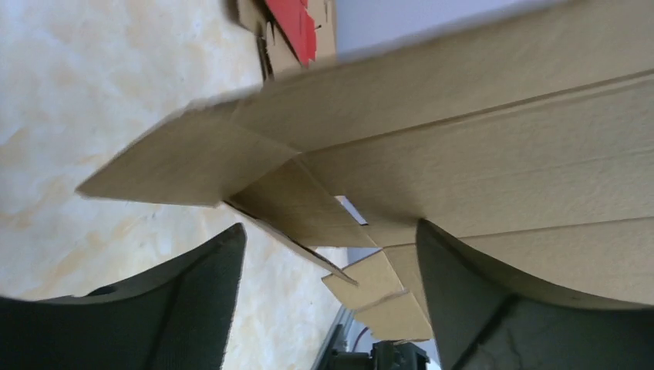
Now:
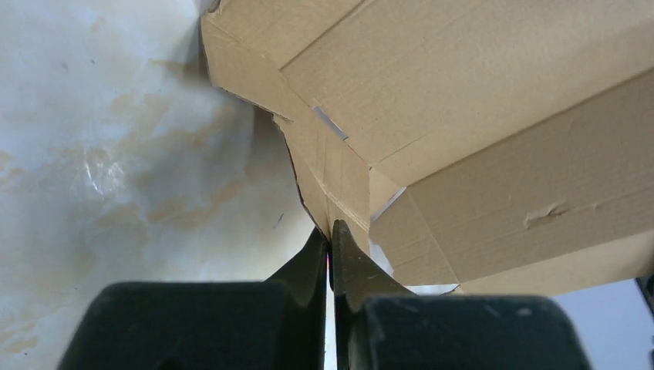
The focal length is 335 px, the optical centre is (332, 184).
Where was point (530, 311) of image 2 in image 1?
on the gripper
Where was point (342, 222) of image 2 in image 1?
moved
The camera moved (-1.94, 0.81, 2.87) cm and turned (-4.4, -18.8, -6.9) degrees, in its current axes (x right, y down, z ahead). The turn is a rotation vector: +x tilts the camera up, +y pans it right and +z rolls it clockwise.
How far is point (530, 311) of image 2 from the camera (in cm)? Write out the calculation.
Match in image 1: it moves with the camera, so can't triangulate
Depth: about 3.2 cm
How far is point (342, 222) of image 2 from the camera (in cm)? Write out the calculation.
Match in image 1: it moved, so can't triangulate
Depth: about 14.4 cm
